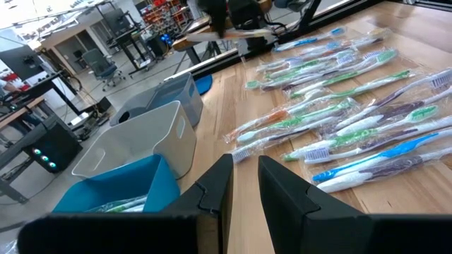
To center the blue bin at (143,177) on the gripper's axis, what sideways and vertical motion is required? Left by 144 millimeters, down by 139 millimeters.
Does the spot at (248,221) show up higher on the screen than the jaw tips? No.
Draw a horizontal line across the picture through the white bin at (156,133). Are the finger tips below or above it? Below.
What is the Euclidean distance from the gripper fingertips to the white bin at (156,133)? 412 millimeters.
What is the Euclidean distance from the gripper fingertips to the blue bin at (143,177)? 295 millimeters.
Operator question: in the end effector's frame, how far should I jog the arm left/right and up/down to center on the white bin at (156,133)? Left by 164 millimeters, down by 119 millimeters.
